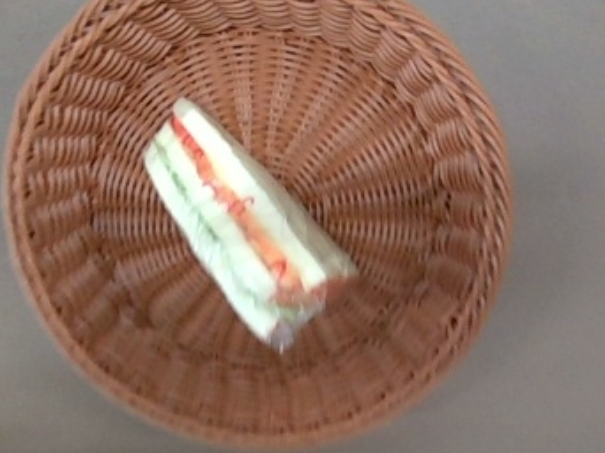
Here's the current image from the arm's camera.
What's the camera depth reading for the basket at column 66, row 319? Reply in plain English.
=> 426mm or so.
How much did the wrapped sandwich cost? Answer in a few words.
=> Can't tell from the photo
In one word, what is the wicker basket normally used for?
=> Holding
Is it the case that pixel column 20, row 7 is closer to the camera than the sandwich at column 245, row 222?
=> no
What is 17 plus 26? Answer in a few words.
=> 43
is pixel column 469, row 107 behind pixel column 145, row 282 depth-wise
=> no
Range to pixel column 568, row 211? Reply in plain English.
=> The camera is 449mm from pixel column 568, row 211.
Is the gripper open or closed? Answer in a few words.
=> Can't tell, no gripper visible
